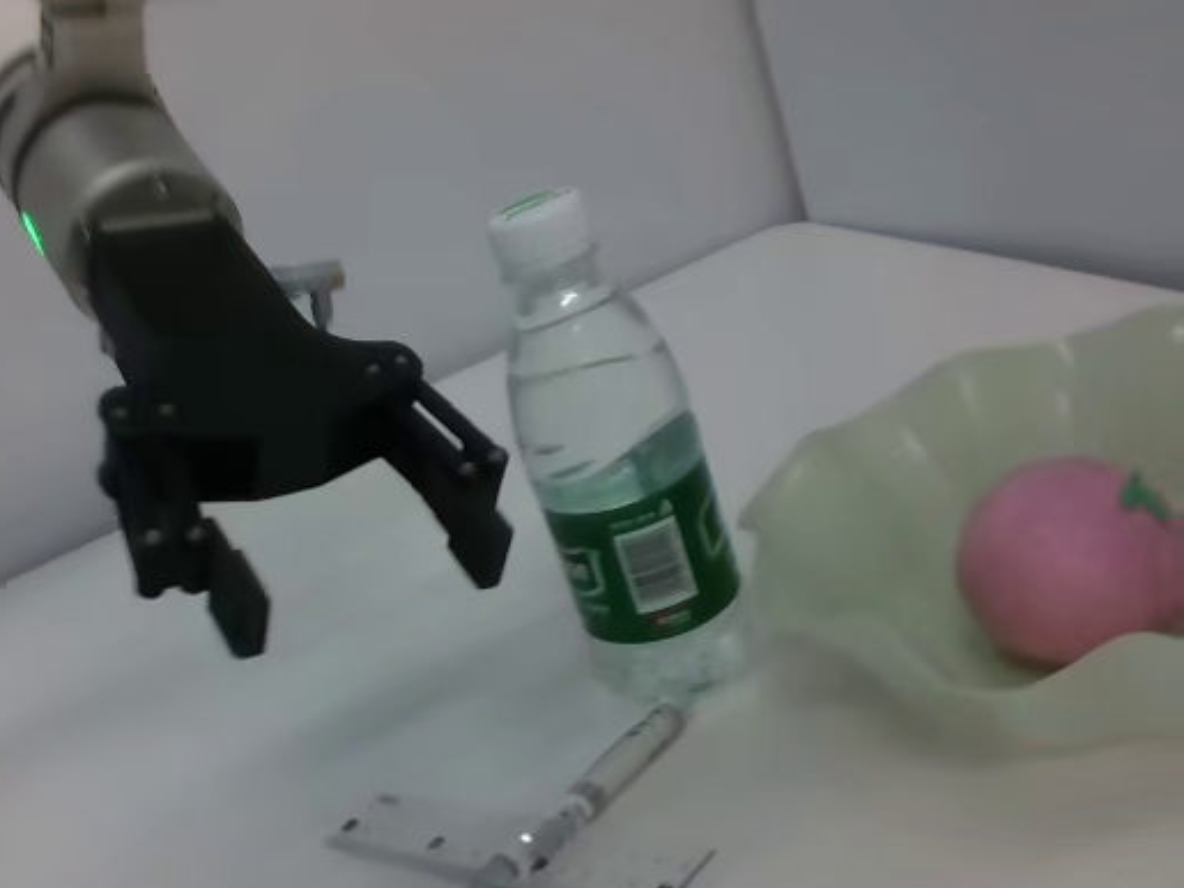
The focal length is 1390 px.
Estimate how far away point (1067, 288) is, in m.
0.679
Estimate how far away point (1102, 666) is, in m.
0.346
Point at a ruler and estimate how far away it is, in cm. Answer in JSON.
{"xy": [405, 833], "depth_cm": 47.1}
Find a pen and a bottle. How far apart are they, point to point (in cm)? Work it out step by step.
Pen: at (635, 755), depth ≈ 45.8 cm
Bottle: at (621, 495), depth ≈ 45.0 cm
Offset across the image ≈ 8.5 cm
Depth offset = 45.8 − 45.0 = 0.8 cm
Straight-line distance = √(offset across the image² + depth offset²) = √(8.5² + 0.8²) = 8.5 cm
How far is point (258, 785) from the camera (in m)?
0.537
